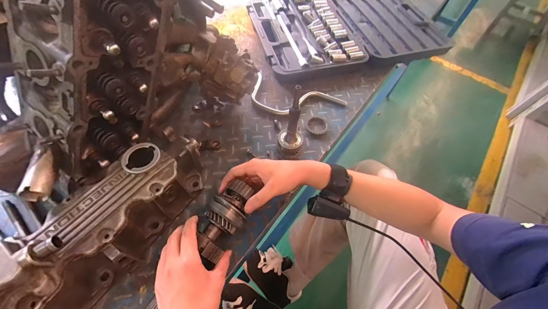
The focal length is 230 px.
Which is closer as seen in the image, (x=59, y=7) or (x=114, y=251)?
(x=59, y=7)

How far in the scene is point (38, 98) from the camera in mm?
318

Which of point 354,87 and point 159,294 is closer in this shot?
point 159,294

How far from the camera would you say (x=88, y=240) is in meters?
0.30

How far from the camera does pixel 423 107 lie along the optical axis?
63.13 inches

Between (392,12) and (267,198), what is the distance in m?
0.84

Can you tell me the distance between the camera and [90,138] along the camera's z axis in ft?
1.14

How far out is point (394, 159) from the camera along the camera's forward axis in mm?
1399

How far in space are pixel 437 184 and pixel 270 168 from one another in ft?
4.41

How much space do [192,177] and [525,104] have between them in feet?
7.03

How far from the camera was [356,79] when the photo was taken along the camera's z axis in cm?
65.0

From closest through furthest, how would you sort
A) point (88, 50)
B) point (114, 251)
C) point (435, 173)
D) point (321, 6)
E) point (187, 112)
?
point (88, 50) < point (114, 251) < point (187, 112) < point (321, 6) < point (435, 173)

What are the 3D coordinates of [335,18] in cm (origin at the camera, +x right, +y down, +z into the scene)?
(19.2, -42.6, 72.6)

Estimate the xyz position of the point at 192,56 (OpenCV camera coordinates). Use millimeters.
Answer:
(-168, -200, 476)

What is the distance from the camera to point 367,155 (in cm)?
143.2

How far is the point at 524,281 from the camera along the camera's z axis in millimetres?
244

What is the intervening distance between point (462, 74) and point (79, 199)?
2.39 m

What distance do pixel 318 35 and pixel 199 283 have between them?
685 mm

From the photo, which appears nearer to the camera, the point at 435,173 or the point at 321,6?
the point at 321,6

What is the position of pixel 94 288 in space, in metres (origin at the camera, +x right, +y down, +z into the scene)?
(-0.260, 0.194, 0.335)

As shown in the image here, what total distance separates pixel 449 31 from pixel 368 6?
1302 mm

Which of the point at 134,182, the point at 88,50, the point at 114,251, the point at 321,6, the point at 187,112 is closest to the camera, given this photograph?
the point at 88,50

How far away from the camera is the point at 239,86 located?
1.577 feet
